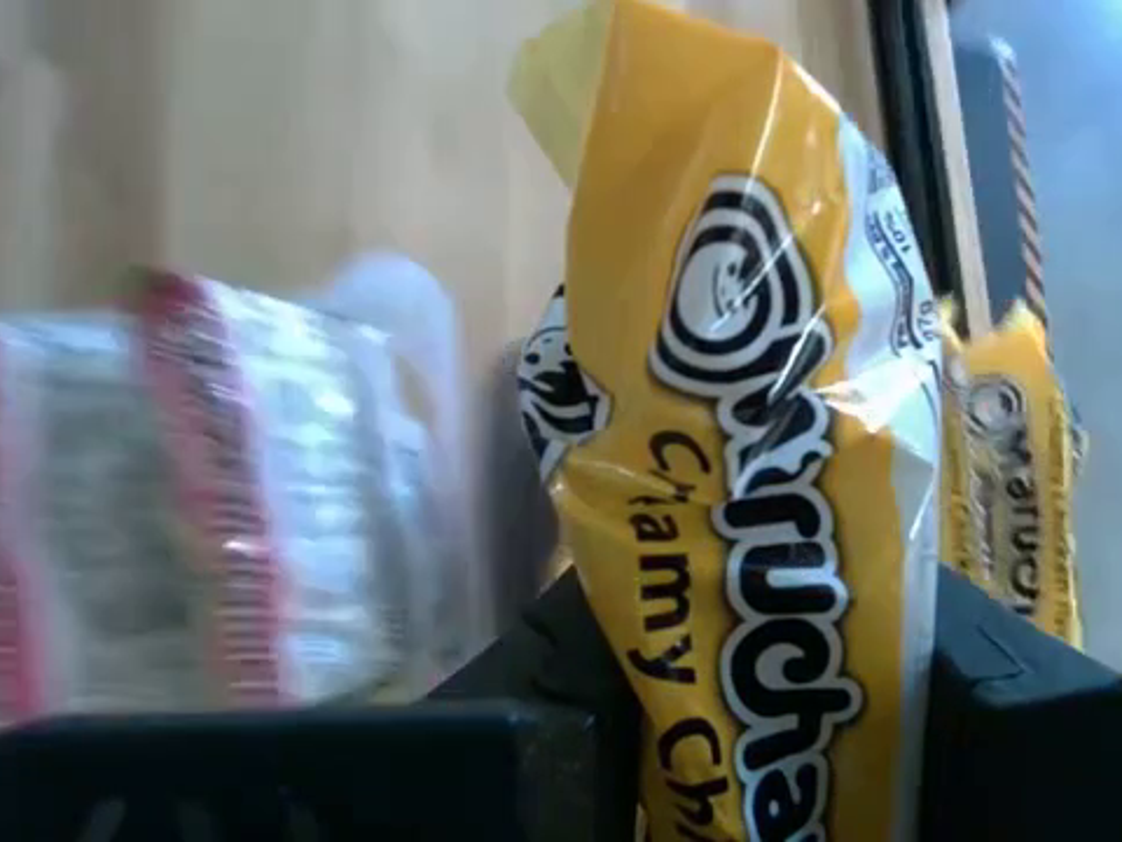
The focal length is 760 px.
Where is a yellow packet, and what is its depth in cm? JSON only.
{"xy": [1017, 417], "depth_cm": 23.2}
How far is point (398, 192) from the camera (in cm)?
32.8
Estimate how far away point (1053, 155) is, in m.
1.469
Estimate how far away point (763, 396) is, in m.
0.062
